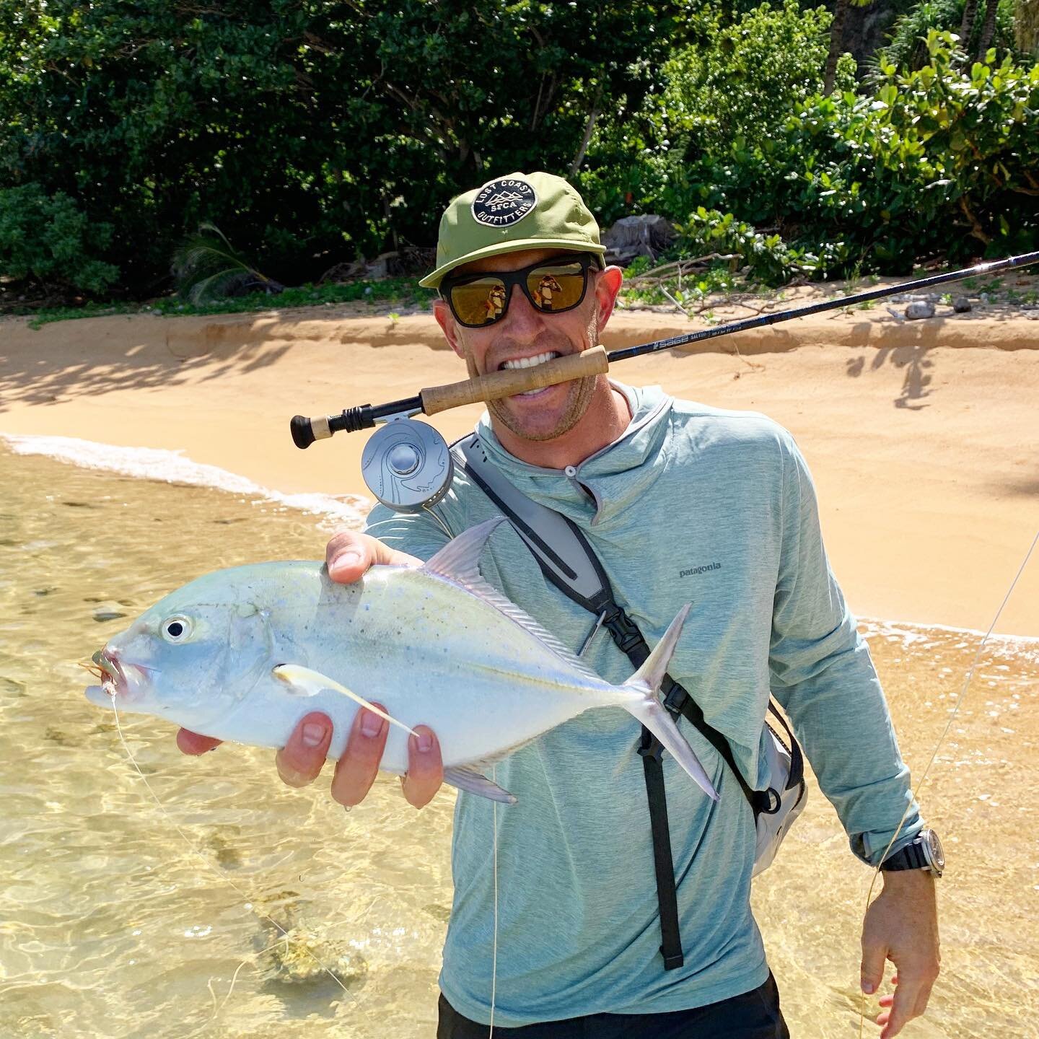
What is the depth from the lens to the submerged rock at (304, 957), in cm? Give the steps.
Edge pixels: (255, 939), (365, 972)
Real size across the view ≈ 38.5 cm
Size in pixels = √((365 − 255)² + (972 − 939)²) = 115 px
Focal length ≈ 1080 px
Distance = focal length × real size / size in pixels = 1080 × 38.5 / 115 = 361.6 cm
